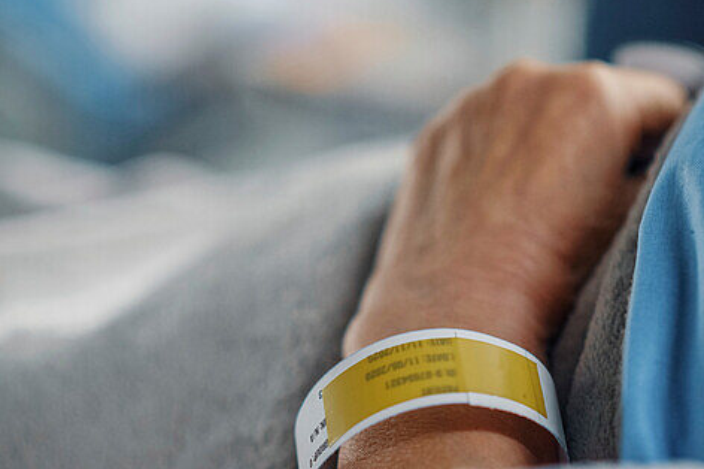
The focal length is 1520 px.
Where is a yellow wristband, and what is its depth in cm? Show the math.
Location: (409, 390)
Endpoints: (294, 439), (537, 357)
Apparent size = sqrt((537 - 294)^2 + (439 - 357)^2) = 256 px
Actual size ≈ 7.5 cm
Distance = focal length * actual size / apparent size = 1520 * 7.5 / 256 = 44.5 cm
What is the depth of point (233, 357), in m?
0.559
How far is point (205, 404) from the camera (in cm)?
55.2
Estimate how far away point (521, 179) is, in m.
0.497
